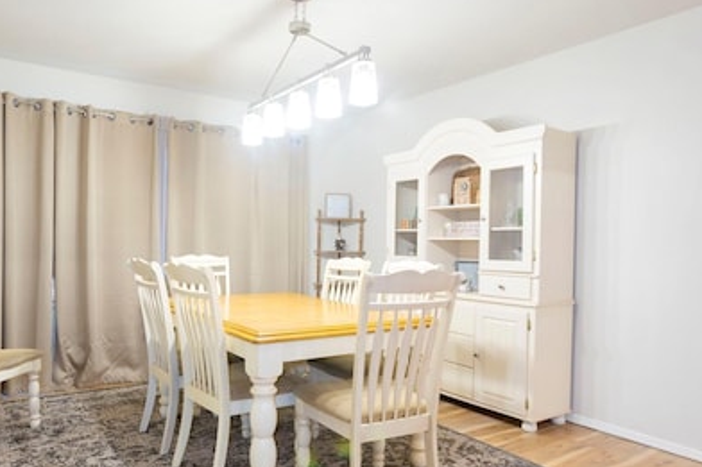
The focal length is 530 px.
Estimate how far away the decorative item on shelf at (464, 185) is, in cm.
360.7
